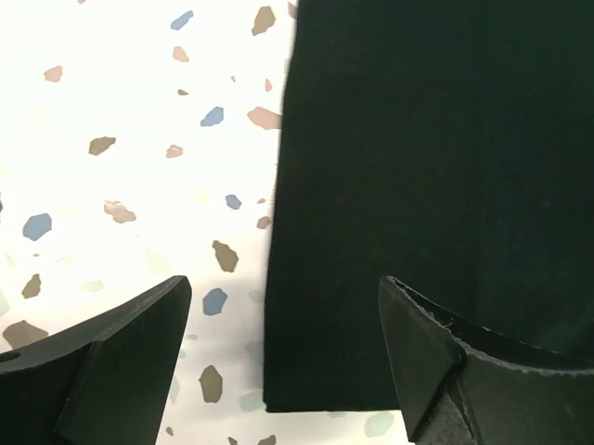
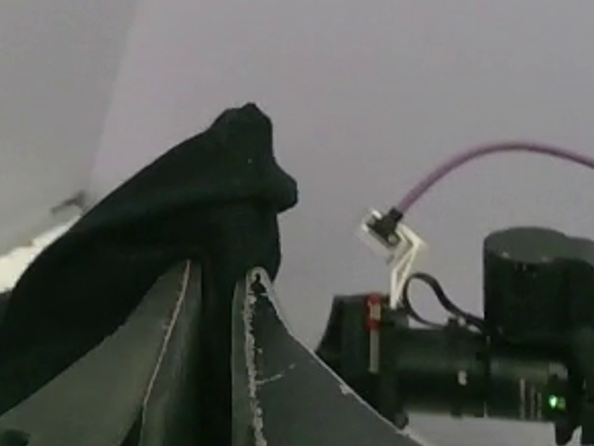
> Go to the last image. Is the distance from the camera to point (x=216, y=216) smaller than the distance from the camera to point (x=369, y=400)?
Yes.
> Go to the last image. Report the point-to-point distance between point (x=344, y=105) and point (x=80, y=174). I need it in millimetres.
approx 371 mm
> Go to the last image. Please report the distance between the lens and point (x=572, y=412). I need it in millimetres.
Depth: 476 mm.
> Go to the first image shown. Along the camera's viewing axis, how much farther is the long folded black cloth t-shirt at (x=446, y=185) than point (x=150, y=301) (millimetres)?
About 110 mm further away.
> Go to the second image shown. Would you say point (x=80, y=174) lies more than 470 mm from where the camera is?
Yes.
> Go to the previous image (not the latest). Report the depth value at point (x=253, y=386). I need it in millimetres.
I'd estimate 201 mm.
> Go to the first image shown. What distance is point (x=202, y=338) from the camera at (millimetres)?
197 mm from the camera.
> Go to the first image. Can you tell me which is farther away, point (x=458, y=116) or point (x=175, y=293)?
Point (x=458, y=116) is further away.
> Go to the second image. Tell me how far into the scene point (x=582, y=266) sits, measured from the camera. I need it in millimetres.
It's about 459 mm away.
